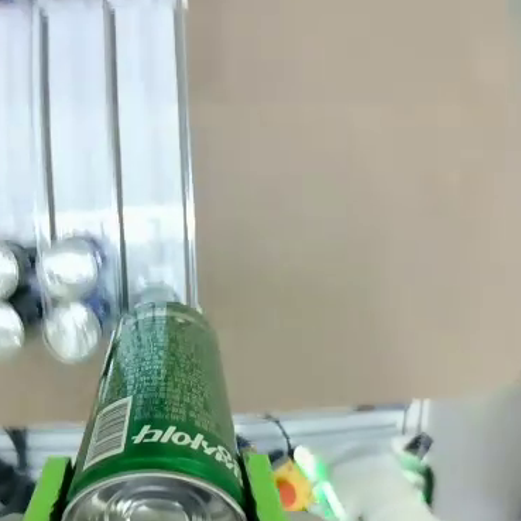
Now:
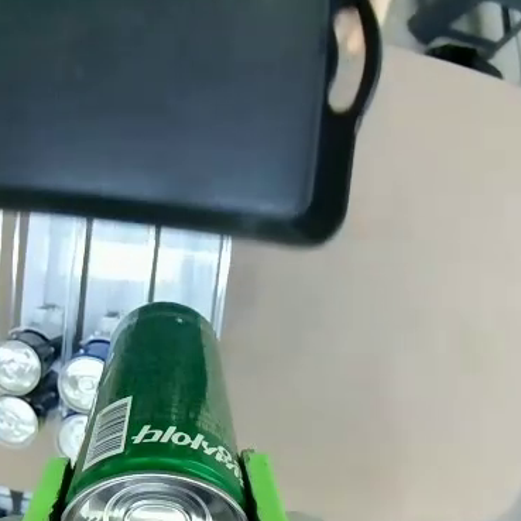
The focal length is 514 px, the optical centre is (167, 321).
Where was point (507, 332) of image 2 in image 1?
[480, 190]
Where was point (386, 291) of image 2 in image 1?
[351, 161]
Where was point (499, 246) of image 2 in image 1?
[455, 107]
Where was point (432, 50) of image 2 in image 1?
out of view
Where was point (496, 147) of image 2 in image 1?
[433, 16]
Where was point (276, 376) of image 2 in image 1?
[258, 259]
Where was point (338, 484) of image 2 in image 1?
[341, 365]
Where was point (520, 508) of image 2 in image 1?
out of view
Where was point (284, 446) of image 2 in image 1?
[280, 332]
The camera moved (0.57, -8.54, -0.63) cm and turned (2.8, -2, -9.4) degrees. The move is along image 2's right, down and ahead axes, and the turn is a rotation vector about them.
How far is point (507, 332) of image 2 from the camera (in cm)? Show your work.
Same point in image 1: (480, 190)
Lens distortion: too large to triangulate
Depth ≈ 55.8 cm
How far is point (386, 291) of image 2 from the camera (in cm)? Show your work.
Same point in image 1: (351, 161)
Lens distortion: too large to triangulate
Depth ≈ 55.6 cm
